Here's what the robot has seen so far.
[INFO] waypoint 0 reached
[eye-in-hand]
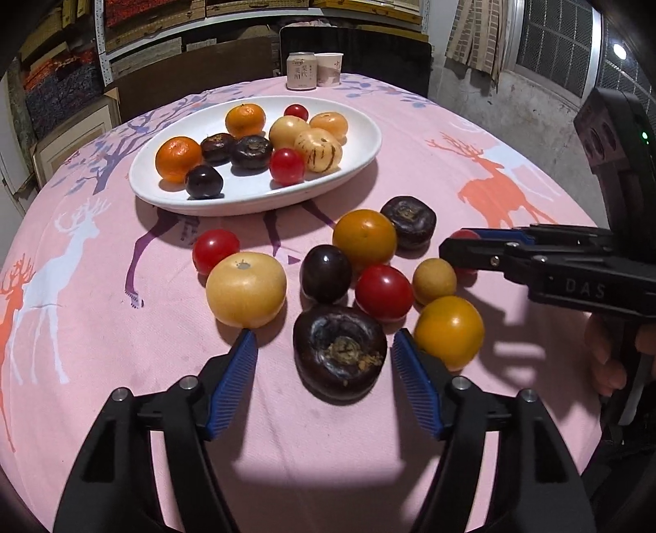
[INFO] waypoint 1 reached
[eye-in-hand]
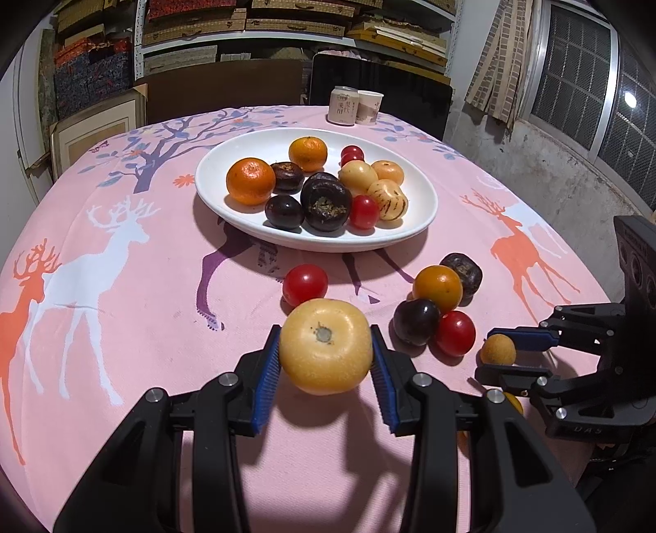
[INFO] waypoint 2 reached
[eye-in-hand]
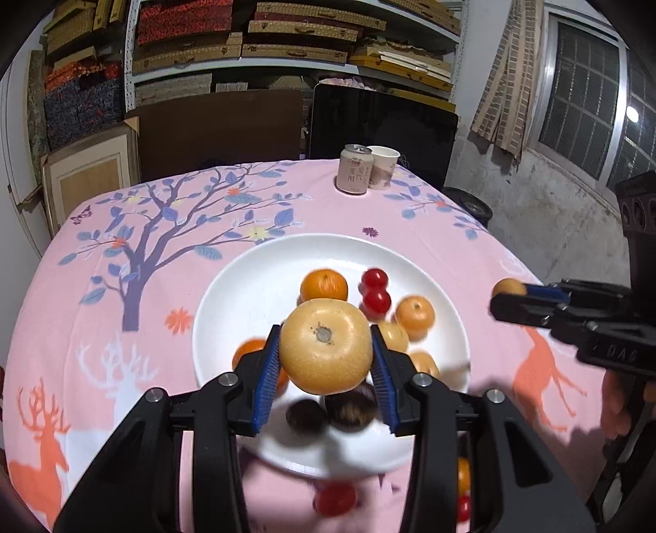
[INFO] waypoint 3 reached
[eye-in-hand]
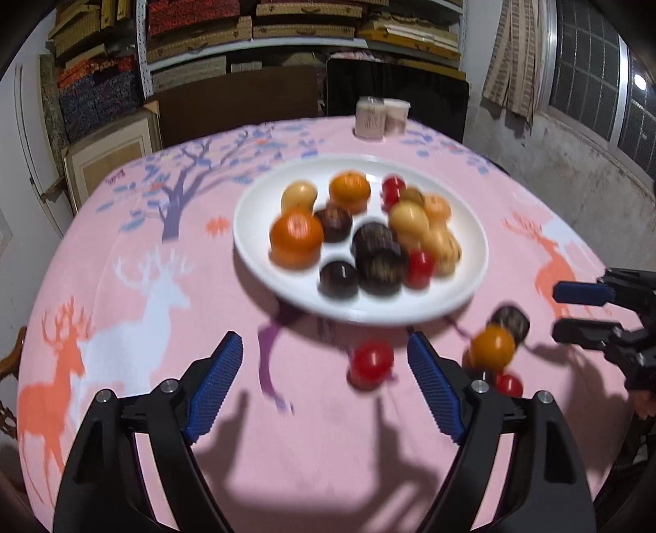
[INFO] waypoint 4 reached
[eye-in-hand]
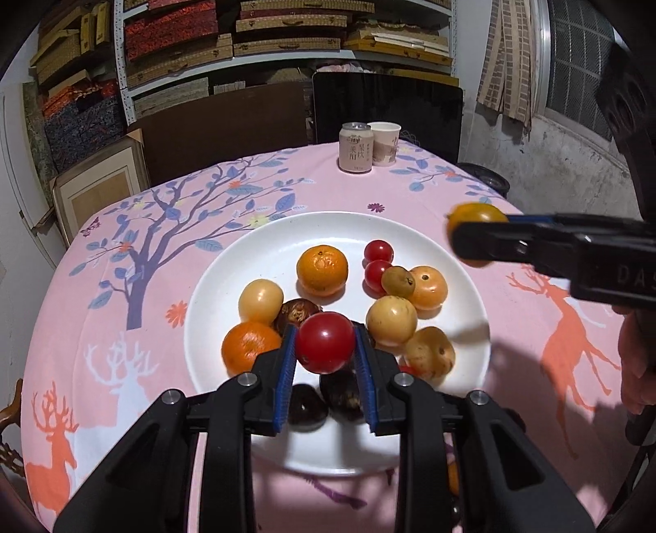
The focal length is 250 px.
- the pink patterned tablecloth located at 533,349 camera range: 185 mm
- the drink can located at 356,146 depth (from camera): 417 mm
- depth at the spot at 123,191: 898 mm
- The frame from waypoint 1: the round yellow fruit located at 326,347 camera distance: 94 mm
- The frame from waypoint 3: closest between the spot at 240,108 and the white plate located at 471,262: The white plate located at 471,262
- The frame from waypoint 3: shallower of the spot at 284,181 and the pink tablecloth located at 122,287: The pink tablecloth located at 122,287
